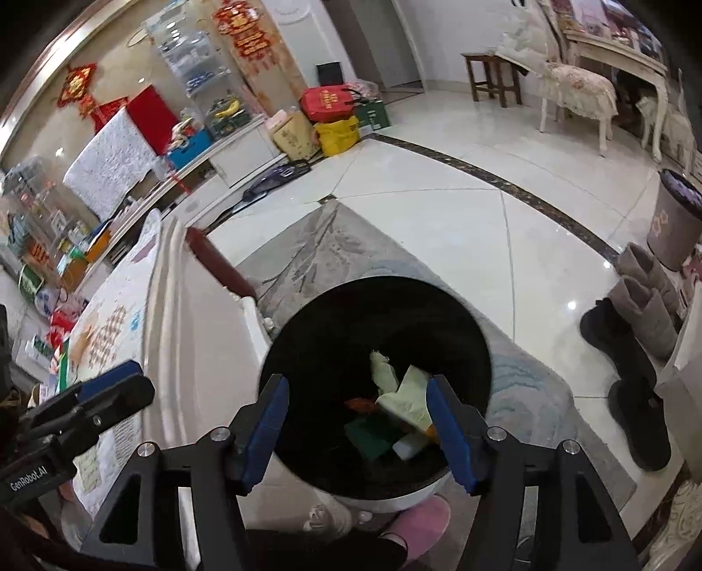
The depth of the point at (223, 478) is 0.059 m.
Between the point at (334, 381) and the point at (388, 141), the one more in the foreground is the point at (334, 381).
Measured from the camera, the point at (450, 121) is 1.438 m away.
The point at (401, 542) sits 0.351 m from the camera.
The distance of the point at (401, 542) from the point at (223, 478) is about 0.484 m.
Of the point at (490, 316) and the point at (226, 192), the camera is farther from the point at (226, 192).
